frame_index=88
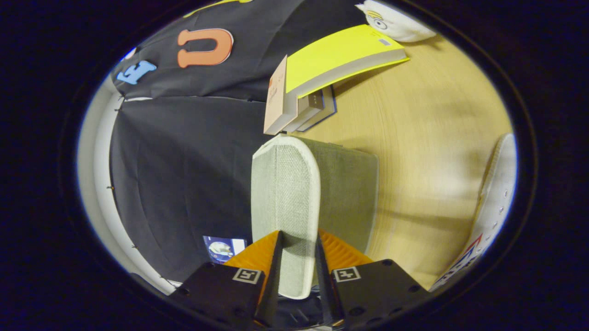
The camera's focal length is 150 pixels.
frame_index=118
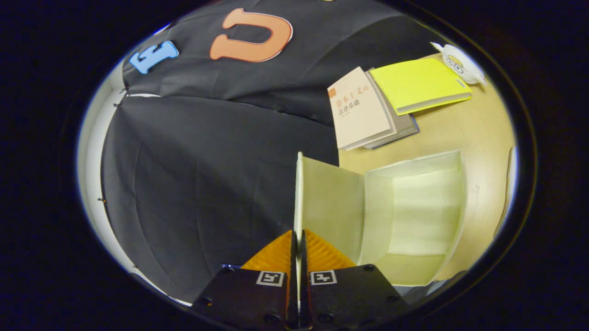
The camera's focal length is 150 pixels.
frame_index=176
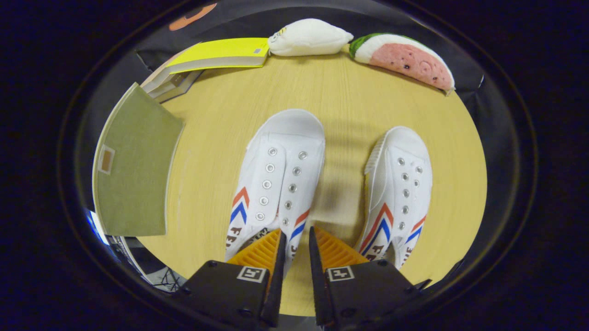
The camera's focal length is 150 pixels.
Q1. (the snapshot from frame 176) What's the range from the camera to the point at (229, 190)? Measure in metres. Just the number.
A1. 0.179

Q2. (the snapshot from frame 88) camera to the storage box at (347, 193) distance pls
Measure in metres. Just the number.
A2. 0.175

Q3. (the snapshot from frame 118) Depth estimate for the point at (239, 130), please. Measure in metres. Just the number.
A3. 0.686

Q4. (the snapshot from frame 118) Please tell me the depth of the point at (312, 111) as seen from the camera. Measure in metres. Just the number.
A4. 0.752

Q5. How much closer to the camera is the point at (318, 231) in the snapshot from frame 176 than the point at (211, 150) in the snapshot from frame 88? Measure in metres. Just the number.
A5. 0.654

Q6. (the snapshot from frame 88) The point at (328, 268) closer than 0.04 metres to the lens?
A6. No

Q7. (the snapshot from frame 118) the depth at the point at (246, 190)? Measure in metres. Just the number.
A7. 0.759

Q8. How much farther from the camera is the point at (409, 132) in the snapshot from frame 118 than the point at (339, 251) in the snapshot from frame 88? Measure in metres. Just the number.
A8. 0.218

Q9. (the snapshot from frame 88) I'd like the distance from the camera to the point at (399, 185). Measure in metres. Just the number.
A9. 0.186

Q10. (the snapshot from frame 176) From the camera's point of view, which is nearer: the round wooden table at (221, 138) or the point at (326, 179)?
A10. point at (326, 179)

